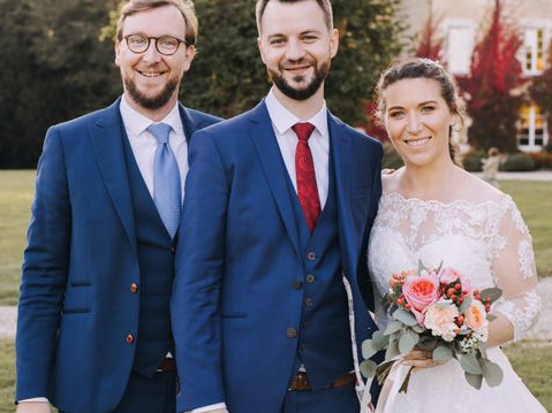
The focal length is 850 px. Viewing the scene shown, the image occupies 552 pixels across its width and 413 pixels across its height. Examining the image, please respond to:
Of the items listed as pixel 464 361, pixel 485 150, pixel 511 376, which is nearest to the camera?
pixel 464 361

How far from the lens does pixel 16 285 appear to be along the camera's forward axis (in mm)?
11992

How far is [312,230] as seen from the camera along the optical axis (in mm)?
2946

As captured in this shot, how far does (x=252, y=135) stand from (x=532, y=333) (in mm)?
7015

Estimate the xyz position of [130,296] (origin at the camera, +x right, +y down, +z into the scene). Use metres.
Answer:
(-0.52, 0.32, 3.04)

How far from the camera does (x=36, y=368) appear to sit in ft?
10.1

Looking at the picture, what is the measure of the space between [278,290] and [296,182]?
1.27 ft

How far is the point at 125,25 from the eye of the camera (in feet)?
10.5

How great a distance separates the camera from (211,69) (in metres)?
14.4

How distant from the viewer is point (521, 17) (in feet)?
117

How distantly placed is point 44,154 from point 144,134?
38 cm

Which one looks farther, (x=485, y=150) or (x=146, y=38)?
(x=485, y=150)

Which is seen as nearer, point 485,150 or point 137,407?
point 137,407

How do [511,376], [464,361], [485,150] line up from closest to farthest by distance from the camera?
[464,361] → [511,376] → [485,150]

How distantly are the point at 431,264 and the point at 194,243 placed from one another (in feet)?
3.12

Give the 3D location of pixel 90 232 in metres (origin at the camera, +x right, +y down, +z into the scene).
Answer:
(-0.67, 0.10, 3.06)

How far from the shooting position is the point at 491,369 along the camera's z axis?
286 cm

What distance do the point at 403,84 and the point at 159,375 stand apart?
1431 millimetres

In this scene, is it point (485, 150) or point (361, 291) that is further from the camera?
point (485, 150)

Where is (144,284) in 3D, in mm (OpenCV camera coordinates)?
(-479, 286, 3092)

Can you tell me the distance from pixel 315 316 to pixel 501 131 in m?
33.4

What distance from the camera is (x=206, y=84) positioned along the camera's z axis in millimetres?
14928

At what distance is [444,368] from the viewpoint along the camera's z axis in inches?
129
